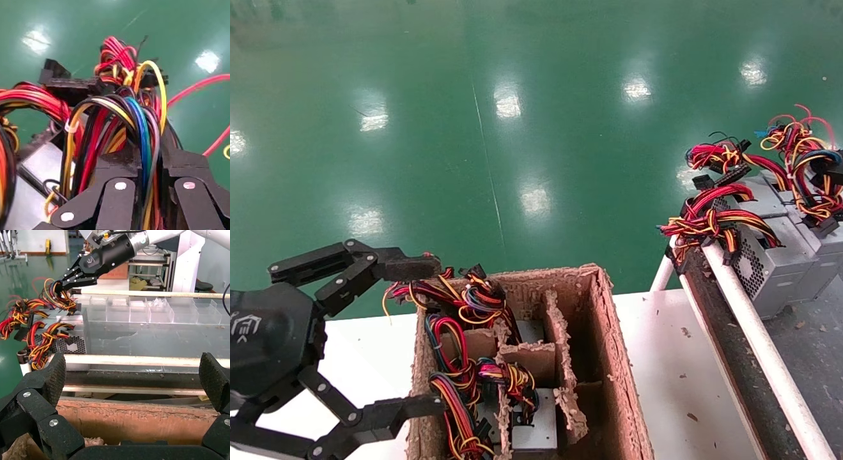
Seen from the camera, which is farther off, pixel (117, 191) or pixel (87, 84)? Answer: pixel (87, 84)
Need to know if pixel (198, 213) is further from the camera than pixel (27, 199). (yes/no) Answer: No.
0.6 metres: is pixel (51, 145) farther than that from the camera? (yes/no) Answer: No.
